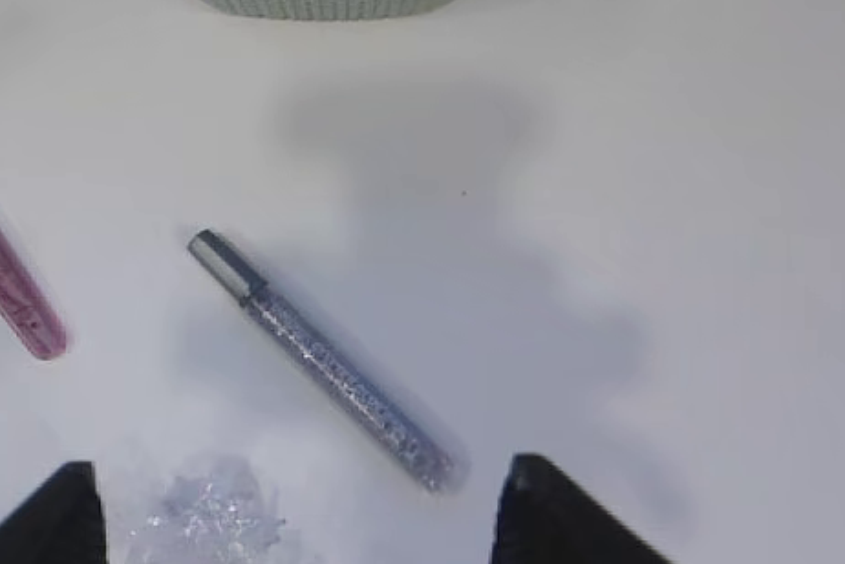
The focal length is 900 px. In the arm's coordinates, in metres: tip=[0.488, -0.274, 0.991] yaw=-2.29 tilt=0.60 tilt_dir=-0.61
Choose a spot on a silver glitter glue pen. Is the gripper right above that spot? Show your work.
Silver glitter glue pen: at (328, 359)
Going straight down, the gripper lands at: (326, 460)
Offset right in the image: about 0.001 m
Offset up in the image: about 0.035 m
Image right, in the arm's axes = (cos(yaw), sin(yaw)) = (cos(-2.29), sin(-2.29)) = (-0.659, -0.752)
Image up, in the arm's axes = (-sin(yaw), cos(yaw)) = (0.752, -0.659)
Move = offset right * image right + offset up * image up = 0.001 * (-0.659, -0.752) + 0.035 * (0.752, -0.659) = (0.026, -0.024) m
Goal = tip + move = (0.488, -0.274) + (0.026, -0.024) = (0.514, -0.298) m
Length of the move = sqrt(0.026^2 + (-0.024)^2) = 0.035 m
Lined up (within 0.02 m)? 0.035 >= 0.02, so no
